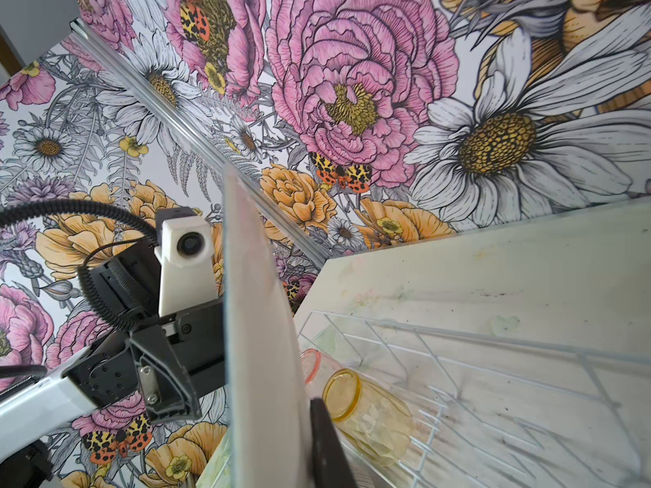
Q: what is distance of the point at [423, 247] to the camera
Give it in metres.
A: 0.606 m
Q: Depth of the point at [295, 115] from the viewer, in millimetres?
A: 575 mm
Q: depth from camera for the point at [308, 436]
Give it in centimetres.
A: 7.3 cm
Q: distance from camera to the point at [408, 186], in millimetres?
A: 565 mm
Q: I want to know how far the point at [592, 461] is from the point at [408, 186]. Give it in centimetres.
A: 42.4 cm
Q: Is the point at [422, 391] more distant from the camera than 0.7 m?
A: no
